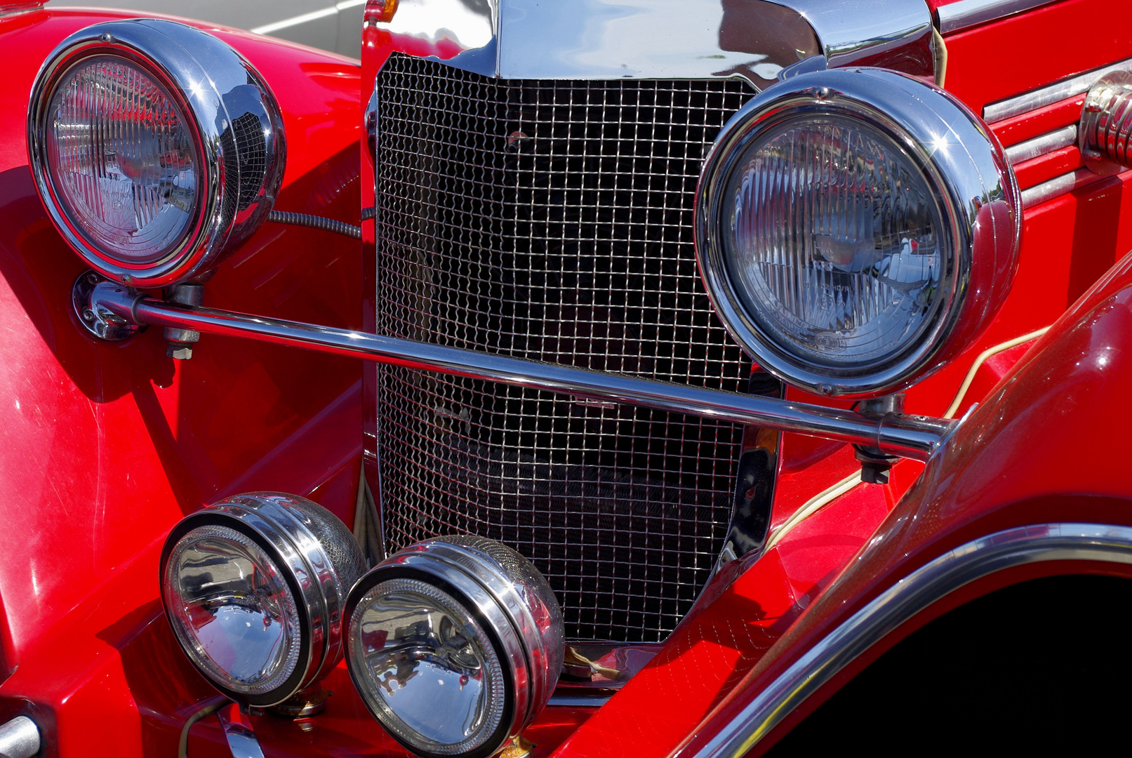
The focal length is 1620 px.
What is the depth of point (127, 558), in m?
1.419
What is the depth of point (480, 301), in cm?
136.5
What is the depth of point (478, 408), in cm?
138.0
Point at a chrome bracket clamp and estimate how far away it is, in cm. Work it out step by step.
Position in the image: (99, 309)
Opposite edges: (77, 278), (131, 336)
Apparent size = sqrt((131 - 77)^2 + (336 - 278)^2) = 79 px
Physical size: about 7.0 cm
Distance = focal length * physical size / apparent size = 1620 * 7.0 / 79 = 143.5 cm
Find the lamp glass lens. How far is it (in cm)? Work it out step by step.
Position in the image: (833, 242)
Opposite edges: (784, 125), (886, 360)
Apparent size = sqrt((886 - 784)^2 + (360 - 125)^2) = 256 px
Physical size: about 17.1 cm
Distance = focal length * physical size / apparent size = 1620 * 17.1 / 256 = 108.2 cm
